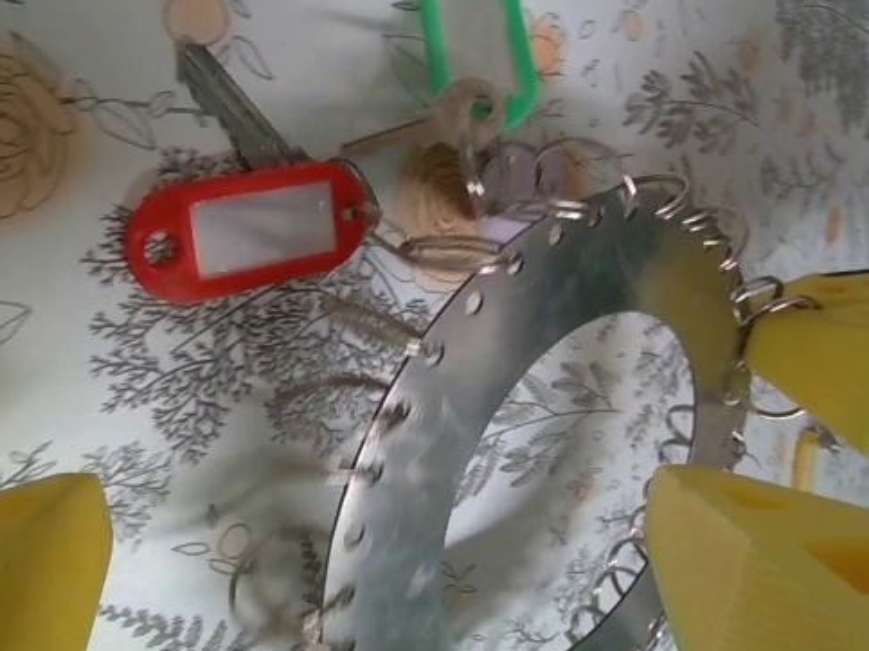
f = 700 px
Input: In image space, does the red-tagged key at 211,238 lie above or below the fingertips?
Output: above
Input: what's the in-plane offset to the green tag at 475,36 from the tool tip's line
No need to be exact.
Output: right by 2 centimeters and up by 4 centimeters
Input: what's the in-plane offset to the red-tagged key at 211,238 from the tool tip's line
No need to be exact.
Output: left by 3 centimeters and up by 2 centimeters
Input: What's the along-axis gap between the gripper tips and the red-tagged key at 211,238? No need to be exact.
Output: 4 centimeters
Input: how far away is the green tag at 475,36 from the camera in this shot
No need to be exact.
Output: 17 centimeters
